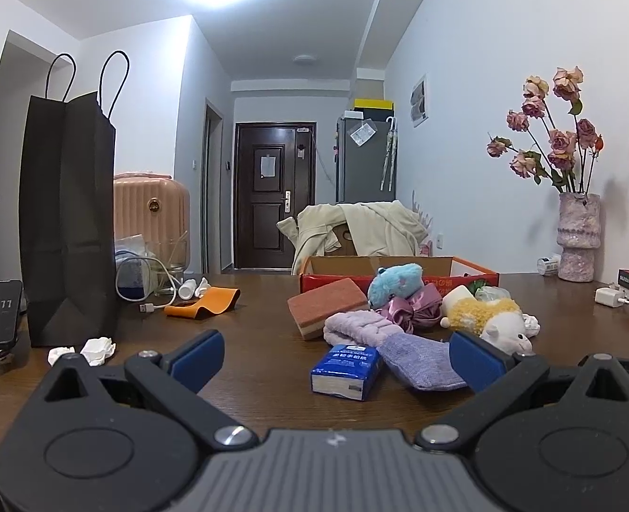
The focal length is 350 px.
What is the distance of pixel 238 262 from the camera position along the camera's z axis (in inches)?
203.12

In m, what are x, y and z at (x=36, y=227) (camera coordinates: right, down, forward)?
(-0.359, -0.033, 0.348)

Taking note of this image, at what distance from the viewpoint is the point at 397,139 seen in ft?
10.53

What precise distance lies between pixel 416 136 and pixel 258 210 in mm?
3001

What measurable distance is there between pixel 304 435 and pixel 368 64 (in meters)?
4.24

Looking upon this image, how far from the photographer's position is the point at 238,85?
455.8 cm

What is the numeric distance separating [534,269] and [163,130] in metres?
2.92

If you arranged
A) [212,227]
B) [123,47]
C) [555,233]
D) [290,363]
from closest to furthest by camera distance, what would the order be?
[290,363] < [555,233] < [123,47] < [212,227]

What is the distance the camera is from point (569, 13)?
0.69 m

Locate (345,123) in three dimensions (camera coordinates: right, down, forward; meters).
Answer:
(0.290, -1.272, 3.230)

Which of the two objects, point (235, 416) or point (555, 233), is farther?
point (555, 233)

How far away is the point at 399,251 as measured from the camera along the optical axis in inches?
54.58

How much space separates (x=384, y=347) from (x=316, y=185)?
4836mm

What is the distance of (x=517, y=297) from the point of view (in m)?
0.65

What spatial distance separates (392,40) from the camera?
2.91m

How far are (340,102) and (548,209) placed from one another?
4368mm

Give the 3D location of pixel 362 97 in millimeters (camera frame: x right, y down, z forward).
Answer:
(543, -1860, 3836)

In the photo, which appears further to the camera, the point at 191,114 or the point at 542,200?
the point at 191,114

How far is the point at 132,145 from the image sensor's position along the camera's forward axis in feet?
9.05

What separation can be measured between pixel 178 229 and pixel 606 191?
1.11 metres

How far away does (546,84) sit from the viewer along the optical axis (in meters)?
0.71

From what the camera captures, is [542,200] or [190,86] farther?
[190,86]

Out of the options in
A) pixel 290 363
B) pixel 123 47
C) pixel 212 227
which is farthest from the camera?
pixel 212 227
